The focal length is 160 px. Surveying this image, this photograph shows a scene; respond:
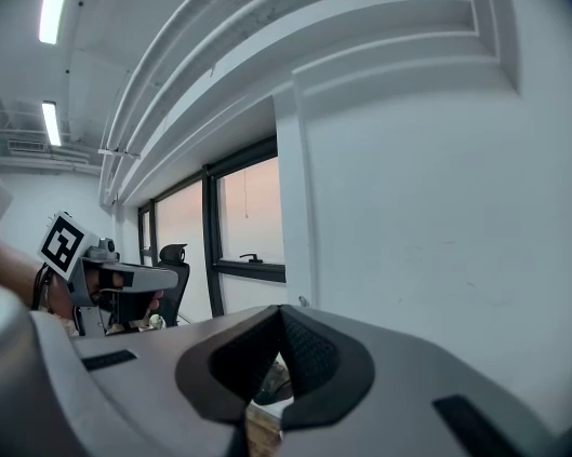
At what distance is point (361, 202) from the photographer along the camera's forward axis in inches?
20.67

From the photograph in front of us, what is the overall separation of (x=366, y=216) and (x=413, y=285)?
0.278 meters

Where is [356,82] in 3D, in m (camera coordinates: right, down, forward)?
(0.289, -0.580, 0.493)

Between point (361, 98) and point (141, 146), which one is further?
point (141, 146)

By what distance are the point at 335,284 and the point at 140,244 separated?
387.6 cm

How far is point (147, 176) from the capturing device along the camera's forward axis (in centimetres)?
158.1

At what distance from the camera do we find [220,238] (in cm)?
135.2

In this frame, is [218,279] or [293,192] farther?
[218,279]

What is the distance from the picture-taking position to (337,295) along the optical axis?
0.571m

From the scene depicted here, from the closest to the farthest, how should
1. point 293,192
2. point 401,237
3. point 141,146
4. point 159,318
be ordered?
point 401,237, point 293,192, point 159,318, point 141,146

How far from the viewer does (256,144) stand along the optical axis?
104.4cm

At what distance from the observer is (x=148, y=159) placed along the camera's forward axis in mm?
1377

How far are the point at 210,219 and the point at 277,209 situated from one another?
2.145ft

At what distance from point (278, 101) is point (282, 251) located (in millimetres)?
837

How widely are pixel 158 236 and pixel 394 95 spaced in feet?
10.066

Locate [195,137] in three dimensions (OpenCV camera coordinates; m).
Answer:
(-0.642, -0.646, 0.971)

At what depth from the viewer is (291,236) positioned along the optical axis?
2.003ft

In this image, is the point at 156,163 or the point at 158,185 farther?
the point at 158,185

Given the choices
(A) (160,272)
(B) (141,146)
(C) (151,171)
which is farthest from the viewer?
(C) (151,171)

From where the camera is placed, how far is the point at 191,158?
115.9 cm

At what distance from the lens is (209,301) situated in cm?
145.0

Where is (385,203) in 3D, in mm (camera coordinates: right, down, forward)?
(324, -79, 486)

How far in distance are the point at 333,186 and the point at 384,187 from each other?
0.571ft
